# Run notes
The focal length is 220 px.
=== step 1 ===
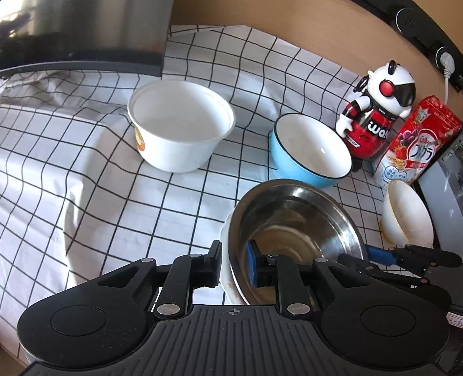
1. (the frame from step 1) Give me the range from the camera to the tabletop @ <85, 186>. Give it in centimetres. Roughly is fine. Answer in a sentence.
Its depth is about 23 cm.
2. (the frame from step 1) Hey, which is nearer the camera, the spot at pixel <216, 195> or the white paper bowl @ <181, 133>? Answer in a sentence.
The spot at pixel <216, 195> is closer to the camera.
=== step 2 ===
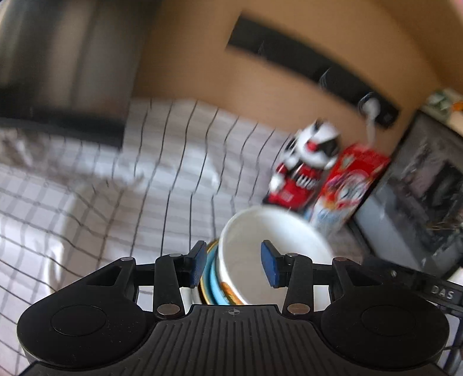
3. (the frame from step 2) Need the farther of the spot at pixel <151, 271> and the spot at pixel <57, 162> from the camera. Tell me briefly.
The spot at pixel <57, 162>, by depth.
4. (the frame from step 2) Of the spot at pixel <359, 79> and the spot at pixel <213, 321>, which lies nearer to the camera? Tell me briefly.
The spot at pixel <213, 321>.
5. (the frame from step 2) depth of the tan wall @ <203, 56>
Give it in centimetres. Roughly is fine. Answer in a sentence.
It's 39 cm away.
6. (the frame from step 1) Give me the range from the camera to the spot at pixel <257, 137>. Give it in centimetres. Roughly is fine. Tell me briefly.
Roughly 40 cm.
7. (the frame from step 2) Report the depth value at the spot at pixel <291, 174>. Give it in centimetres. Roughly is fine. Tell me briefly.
45 cm or so.
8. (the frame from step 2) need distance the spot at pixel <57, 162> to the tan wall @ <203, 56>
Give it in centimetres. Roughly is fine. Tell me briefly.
About 39 cm apart.
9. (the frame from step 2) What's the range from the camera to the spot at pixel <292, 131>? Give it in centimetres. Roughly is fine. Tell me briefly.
About 52 cm.
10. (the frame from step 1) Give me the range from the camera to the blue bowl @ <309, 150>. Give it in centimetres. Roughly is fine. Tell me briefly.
37 cm from the camera.
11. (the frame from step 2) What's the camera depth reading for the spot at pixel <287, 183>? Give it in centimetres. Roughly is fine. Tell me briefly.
Close to 46 cm.
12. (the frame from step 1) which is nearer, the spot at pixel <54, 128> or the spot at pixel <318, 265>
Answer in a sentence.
The spot at pixel <318, 265> is nearer.
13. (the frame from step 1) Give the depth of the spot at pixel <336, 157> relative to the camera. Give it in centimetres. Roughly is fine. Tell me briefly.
Approximately 35 cm.
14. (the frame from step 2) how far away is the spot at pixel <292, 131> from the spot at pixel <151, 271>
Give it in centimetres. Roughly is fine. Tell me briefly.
Around 50 cm, point to point.
